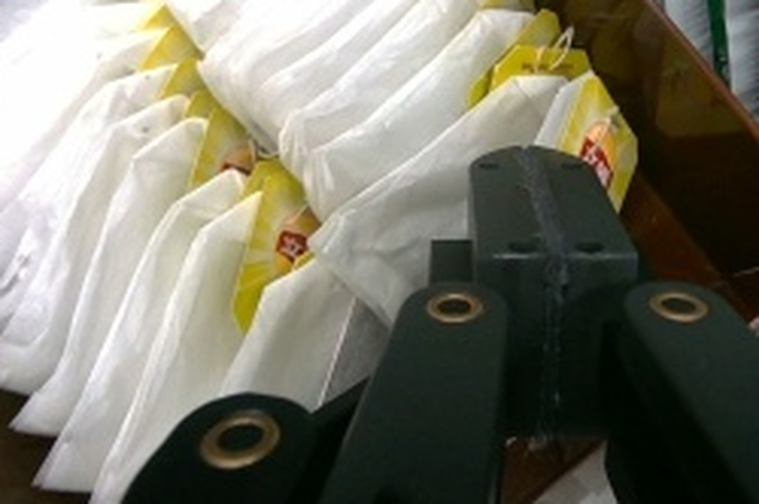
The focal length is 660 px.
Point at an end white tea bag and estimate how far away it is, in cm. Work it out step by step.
Position in the image: (74, 463)
Edges: (57, 487), (216, 176)
Size in pixels = √((216 − 57)² + (487 − 176)²) = 349 px
Real size ≈ 5.6 cm
Depth = focal length × real size ÷ size in pixels = 660 × 5.6 ÷ 349 = 10.6 cm
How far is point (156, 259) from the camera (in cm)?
11.2
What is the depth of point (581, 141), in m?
0.125
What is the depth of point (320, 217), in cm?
11.8
